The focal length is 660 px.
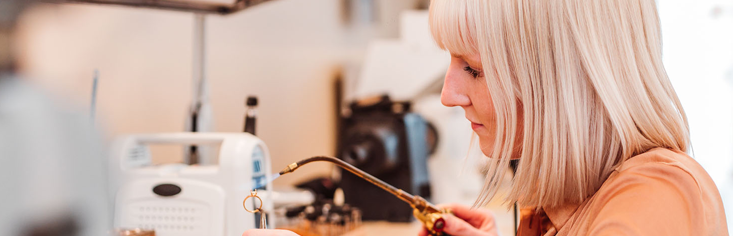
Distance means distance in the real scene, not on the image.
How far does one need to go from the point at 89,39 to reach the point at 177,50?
0.31m

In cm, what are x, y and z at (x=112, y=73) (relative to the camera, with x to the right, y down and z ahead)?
(-45, -8, 118)

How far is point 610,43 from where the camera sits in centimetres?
63

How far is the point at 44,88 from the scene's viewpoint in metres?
0.24

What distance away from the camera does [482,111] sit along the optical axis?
709 millimetres

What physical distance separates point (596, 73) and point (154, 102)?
37.6 inches

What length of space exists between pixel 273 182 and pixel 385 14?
4.46ft

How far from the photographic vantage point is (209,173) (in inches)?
36.6

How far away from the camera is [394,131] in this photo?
1.55m

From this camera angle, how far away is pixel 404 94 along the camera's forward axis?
192cm

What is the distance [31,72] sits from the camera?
0.25 meters

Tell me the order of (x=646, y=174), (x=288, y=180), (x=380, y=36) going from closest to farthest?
(x=646, y=174) < (x=288, y=180) < (x=380, y=36)

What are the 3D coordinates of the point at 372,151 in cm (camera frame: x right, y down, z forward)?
(2, 8, 150)

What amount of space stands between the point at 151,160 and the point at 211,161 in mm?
115

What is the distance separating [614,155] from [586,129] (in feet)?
0.13

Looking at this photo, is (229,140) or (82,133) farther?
(229,140)

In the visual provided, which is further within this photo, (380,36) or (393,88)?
(380,36)

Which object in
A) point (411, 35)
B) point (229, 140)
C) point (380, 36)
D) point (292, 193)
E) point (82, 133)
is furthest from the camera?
point (380, 36)

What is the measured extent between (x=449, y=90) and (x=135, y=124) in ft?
2.51

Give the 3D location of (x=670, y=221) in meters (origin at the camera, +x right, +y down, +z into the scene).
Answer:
(0.26, 0.09, 0.54)

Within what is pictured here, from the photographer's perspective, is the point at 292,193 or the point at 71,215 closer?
the point at 71,215

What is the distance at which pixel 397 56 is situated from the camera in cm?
198

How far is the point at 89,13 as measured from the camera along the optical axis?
106cm
